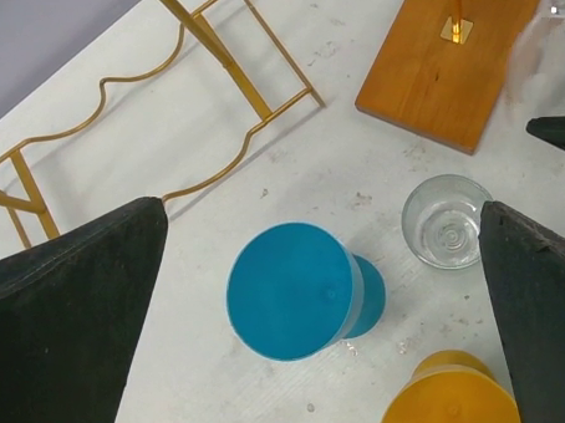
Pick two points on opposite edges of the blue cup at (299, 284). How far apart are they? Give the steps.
Actual span ≈ 8.1 cm
Opposite edges: (276, 226), (325, 347)
Apparent span = √((325 - 276)² + (347 - 226)²) = 131 px
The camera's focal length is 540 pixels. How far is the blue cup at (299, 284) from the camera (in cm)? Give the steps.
Depth = focal length · actual span / apparent span = 540 · 8.1 / 131 = 33.4 cm
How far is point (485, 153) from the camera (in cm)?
49.8
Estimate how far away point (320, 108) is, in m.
0.542
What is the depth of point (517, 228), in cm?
11.8
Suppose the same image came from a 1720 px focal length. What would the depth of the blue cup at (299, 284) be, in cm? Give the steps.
Depth = focal length · actual span / apparent span = 1720 · 8.1 / 131 = 106.4 cm
